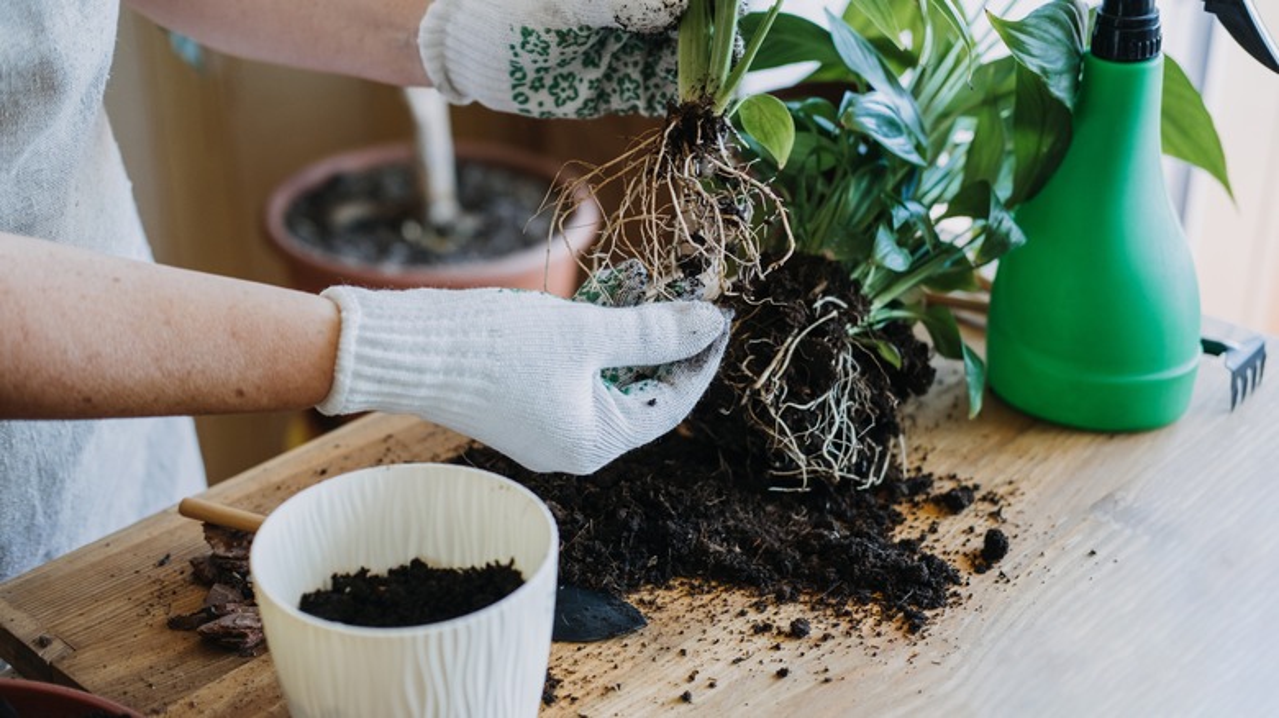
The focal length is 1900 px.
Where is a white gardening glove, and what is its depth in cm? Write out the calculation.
Position in the image: (525, 369)
Edges: (338, 353), (709, 382)
Span in pixels = sqrt((709 - 338)**2 + (382 - 353)**2) = 372 px
True span ~ 16.5 cm
Distance = focal length * true span / span in pixels = 1900 * 16.5 / 372 = 84.3 cm
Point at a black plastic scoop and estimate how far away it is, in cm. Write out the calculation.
Position in the image: (592, 615)
Edges: (556, 613), (646, 620)
Span in pixels = sqrt((646 - 556)**2 + (620 - 613)**2) = 90 px
True span ~ 4.2 cm
Distance = focal length * true span / span in pixels = 1900 * 4.2 / 90 = 88.7 cm
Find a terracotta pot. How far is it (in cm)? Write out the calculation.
Position in the image: (453, 274)
Edges: (266, 222), (594, 238)
Span in pixels = sqrt((594 - 266)**2 + (238 - 222)**2) = 328 px
True span ~ 27.1 cm
Distance = focal length * true span / span in pixels = 1900 * 27.1 / 328 = 157.0 cm
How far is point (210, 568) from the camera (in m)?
0.911
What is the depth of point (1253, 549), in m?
0.920
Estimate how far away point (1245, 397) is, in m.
1.038
